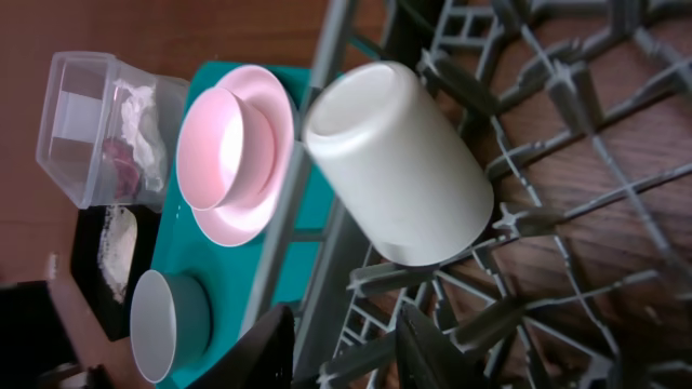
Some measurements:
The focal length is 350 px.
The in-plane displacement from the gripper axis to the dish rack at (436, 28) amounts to 6 centimeters right and 7 centimeters up.
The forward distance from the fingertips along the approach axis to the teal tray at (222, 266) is 25 centimeters.
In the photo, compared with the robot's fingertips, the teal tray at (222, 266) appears higher.
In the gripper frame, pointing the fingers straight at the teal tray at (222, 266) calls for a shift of 14 centimeters left and 17 centimeters down.
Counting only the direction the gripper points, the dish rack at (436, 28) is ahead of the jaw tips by 20 centimeters.
